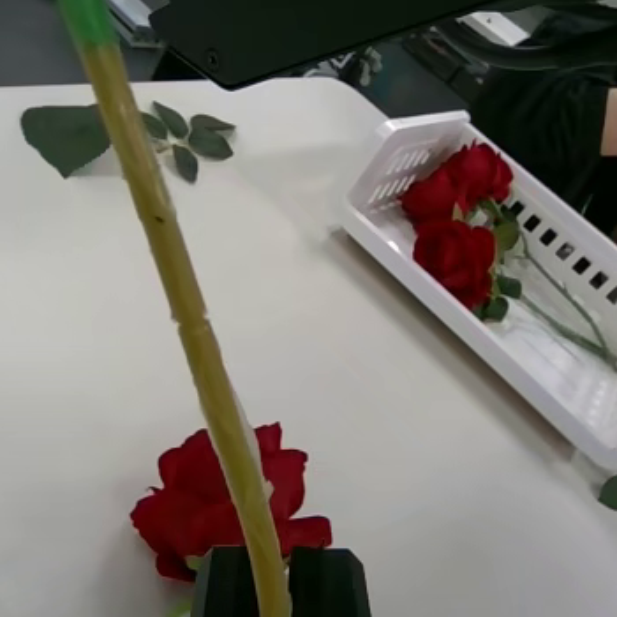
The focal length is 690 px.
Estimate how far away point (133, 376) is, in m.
0.420
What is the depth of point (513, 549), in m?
0.483
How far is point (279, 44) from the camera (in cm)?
12.3
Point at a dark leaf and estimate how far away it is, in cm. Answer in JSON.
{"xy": [64, 138], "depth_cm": 55.8}
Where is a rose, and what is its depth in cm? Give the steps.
Location: (464, 260)
Opposite edges: (414, 256), (491, 269)
Size in the image = sqrt((491 - 414)^2 + (269 - 256)^2) = 78 px
Real size ≈ 7.5 cm
Distance = focal length * real size / size in the image = 690 * 7.5 / 78 = 66.3 cm
